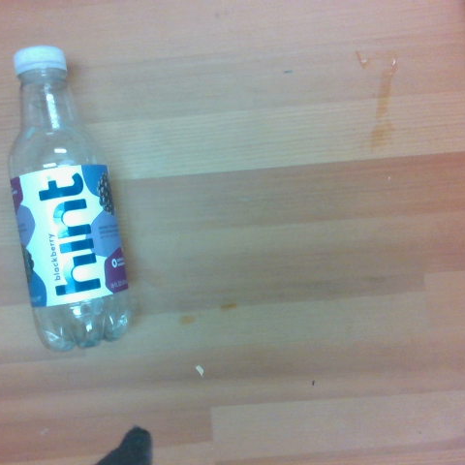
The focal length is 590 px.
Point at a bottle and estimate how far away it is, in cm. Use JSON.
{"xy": [65, 208], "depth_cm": 37.1}
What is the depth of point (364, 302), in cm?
42.3
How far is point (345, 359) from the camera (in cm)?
42.3
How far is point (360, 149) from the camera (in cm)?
42.3
